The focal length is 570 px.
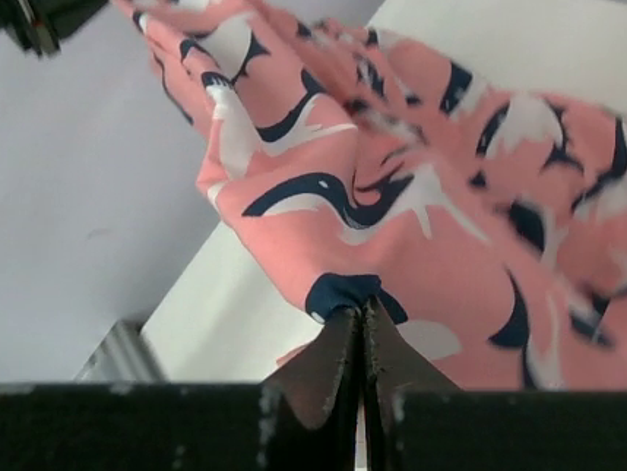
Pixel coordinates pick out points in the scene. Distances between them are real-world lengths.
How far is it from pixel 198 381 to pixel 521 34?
60.4cm

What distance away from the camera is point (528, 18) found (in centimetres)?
66.7

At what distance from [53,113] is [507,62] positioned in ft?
1.893

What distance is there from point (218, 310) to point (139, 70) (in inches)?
13.56

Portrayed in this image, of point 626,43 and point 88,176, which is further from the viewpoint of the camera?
point 88,176

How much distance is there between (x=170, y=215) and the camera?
3.022 feet

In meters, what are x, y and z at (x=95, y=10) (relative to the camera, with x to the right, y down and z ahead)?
(-0.171, -0.176, 0.450)

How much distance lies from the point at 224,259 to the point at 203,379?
0.168 meters

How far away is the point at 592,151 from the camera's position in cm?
52.0

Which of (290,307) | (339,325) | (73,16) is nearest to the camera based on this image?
(339,325)

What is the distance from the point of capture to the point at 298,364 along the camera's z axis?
0.091 meters

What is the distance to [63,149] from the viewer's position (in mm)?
780

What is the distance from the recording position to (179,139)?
0.865m

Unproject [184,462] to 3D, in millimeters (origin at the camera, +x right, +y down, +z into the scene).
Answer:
(-7, 13, 32)

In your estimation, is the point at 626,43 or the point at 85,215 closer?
the point at 626,43

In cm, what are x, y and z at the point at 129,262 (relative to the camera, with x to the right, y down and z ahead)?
(-29.3, 4.2, 92.1)

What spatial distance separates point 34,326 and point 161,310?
189mm

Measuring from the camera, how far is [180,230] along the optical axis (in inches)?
37.16

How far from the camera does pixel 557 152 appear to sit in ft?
1.744

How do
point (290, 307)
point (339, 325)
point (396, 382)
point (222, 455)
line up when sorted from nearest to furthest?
1. point (222, 455)
2. point (396, 382)
3. point (339, 325)
4. point (290, 307)

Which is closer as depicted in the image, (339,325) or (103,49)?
(339,325)

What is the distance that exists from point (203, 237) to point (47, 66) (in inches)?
14.20

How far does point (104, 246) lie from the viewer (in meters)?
0.884
